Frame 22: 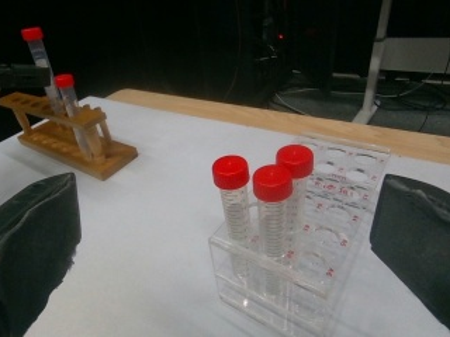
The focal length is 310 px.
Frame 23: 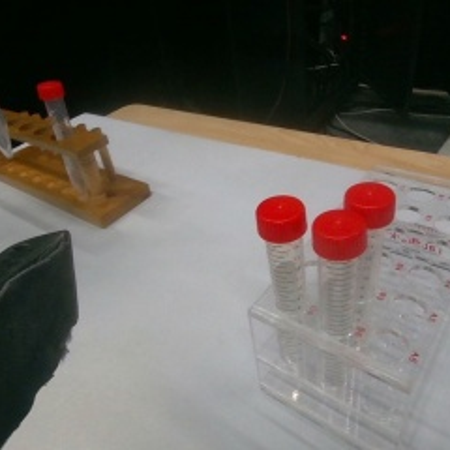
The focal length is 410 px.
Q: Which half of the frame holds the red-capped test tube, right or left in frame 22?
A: left
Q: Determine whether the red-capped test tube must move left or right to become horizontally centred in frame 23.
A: left
